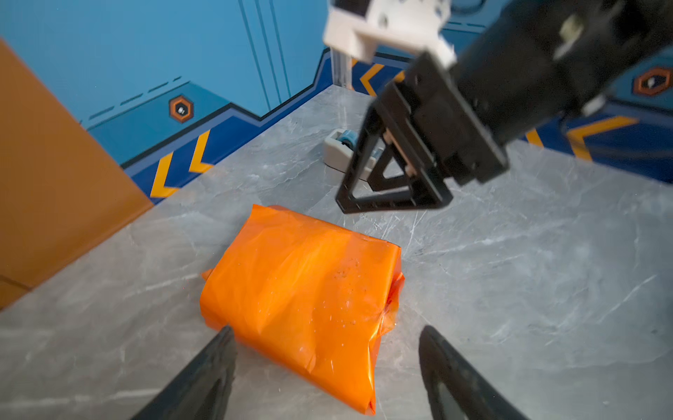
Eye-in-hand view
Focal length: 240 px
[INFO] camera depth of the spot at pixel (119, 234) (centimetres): 40
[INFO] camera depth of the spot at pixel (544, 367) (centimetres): 25
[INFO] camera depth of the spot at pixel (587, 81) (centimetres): 10
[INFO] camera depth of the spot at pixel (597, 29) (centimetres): 9
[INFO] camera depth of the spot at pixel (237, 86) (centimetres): 50
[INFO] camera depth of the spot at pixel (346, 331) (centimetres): 21
